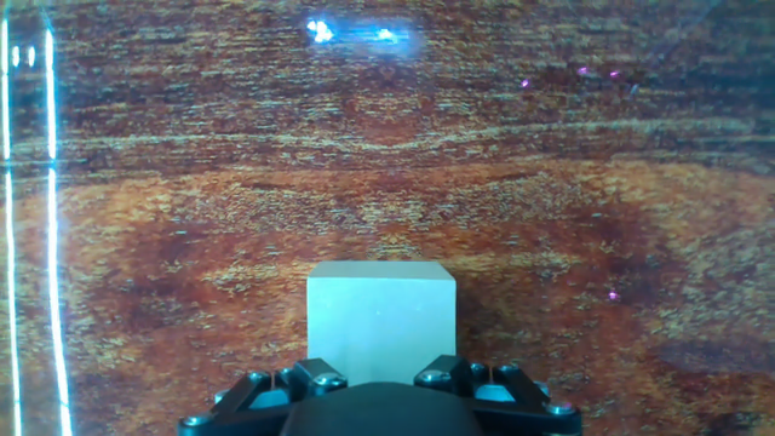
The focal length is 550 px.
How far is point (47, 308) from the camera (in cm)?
26.7
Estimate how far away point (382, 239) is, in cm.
27.7
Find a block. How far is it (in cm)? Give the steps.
Position in the image: (380, 302)
Edge pixels: (308, 323), (454, 323)
Span in the image = 454 − 308 = 146 px
True span ≈ 4.7 cm
Depth = focal length × true span / span in the image = 550 × 4.7 / 146 = 17.7 cm
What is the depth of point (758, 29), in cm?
29.1
